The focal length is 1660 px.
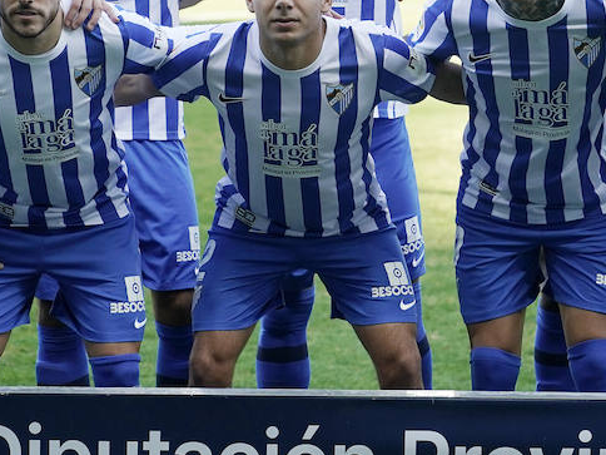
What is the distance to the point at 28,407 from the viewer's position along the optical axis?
11.6ft

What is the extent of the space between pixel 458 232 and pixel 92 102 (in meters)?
1.06

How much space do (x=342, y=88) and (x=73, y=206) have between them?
0.76m

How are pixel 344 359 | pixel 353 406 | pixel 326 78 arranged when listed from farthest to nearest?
pixel 344 359, pixel 326 78, pixel 353 406

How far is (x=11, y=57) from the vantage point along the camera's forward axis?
4.13 meters

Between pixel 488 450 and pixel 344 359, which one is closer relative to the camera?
pixel 488 450

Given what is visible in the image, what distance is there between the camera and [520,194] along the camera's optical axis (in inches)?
170

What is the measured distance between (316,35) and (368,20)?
827 millimetres

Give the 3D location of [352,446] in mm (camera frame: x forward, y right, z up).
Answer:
(3577, 105, -467)

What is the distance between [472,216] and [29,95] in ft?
3.94

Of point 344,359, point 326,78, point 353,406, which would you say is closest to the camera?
point 353,406

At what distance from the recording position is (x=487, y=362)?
14.2ft

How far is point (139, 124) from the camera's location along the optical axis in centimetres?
485

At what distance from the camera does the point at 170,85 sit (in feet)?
14.1

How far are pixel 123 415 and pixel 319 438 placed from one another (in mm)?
422

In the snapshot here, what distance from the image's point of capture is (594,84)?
422 centimetres

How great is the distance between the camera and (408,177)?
4789 mm

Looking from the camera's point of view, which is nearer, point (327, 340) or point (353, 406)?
point (353, 406)

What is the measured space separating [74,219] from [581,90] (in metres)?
1.34

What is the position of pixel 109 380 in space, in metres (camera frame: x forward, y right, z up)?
(4.26, -0.50, -0.39)

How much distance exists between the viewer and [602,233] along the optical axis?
4348mm

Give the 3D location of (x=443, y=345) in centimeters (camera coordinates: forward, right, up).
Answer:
(629, 53, -44)

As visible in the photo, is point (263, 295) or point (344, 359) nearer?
point (263, 295)
